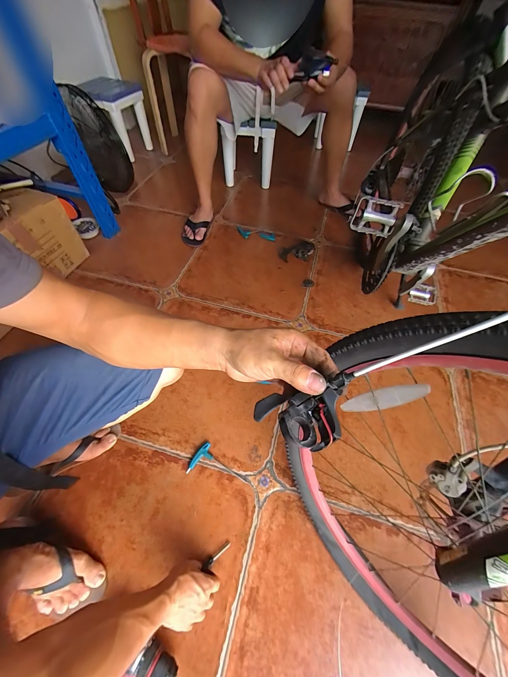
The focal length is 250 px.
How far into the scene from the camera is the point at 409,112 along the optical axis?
3.100ft

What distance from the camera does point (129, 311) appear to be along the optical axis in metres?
0.30

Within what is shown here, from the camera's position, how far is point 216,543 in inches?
21.36

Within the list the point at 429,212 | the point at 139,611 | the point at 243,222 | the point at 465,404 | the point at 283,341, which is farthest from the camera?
the point at 243,222

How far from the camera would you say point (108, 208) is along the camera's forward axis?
1.00 meters

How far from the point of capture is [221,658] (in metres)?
0.45

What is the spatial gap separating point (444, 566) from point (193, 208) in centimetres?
145.2

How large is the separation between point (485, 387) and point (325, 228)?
33.33 inches

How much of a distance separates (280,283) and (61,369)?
2.473 ft

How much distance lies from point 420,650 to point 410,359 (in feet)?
1.80

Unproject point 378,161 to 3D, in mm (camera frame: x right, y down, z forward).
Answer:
(418, -593, 846)

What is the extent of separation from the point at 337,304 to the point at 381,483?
1.911 feet

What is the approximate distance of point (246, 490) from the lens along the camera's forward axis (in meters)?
0.60

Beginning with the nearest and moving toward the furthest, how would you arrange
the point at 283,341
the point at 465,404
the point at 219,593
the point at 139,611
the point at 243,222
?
the point at 283,341 < the point at 139,611 < the point at 219,593 < the point at 465,404 < the point at 243,222

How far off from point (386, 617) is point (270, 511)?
27.2 centimetres

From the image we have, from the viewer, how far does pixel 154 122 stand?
1.34 metres

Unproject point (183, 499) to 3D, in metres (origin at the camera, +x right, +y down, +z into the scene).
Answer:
(-0.162, 0.373, 0.585)

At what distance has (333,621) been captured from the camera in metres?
0.48

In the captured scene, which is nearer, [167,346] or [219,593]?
[167,346]

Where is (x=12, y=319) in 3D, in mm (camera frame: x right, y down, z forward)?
(-245, -19, 260)

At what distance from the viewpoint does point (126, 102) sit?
1263 millimetres

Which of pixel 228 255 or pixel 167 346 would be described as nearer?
pixel 167 346

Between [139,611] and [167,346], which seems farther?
[139,611]
